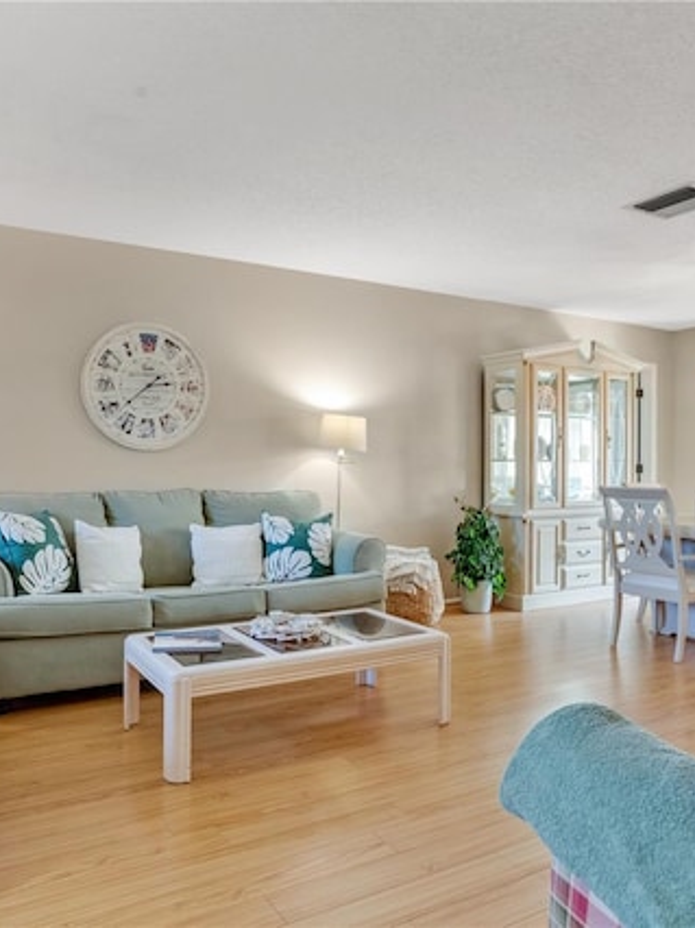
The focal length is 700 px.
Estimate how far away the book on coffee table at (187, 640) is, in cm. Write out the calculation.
Opposite edges: (151, 644), (222, 640)
True span ≈ 27.9 cm
Span in pixels = √((222 - 151)² + (644 - 640)²) = 71 px
Depth = focal length · true span / span in pixels = 700 · 27.9 / 71 = 275.1 cm
